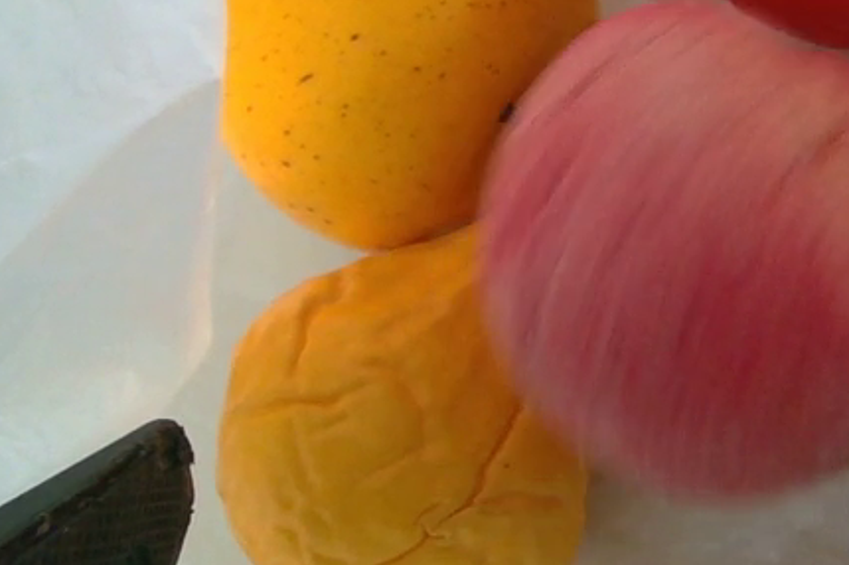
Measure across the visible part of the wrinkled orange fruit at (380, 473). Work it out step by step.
Real size ≈ 4.7 cm
Endpoints: (238, 540), (524, 407)
Size in the image = √((524 - 238)² + (540 - 407)²) = 315 px
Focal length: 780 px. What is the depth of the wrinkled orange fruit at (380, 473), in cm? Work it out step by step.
Depth = focal length · real size / size in the image = 780 · 4.7 / 315 = 11.6 cm
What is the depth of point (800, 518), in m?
0.12
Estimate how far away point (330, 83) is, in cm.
12.0
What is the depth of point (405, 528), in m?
0.11
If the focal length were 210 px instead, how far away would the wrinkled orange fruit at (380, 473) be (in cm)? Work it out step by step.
Depth = focal length · real size / size in the image = 210 · 4.7 / 315 = 3.1 cm
